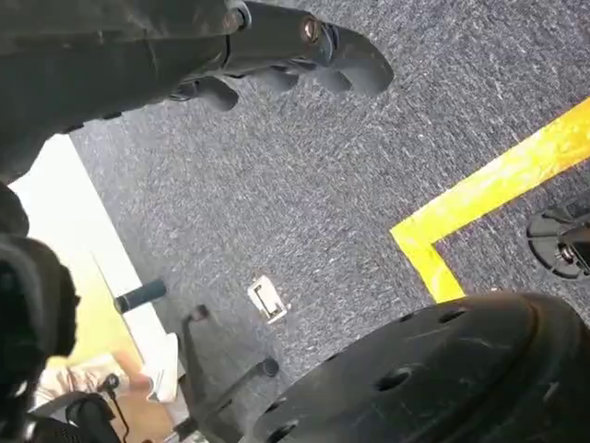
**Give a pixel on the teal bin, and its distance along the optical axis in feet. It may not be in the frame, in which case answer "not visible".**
not visible

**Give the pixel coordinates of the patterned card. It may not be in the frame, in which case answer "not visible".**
not visible

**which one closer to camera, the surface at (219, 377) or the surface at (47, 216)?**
The surface at (219, 377)

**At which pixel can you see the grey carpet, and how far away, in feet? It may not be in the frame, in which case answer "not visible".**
(285, 204), 3.1ft

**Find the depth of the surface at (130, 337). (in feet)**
About 5.5ft

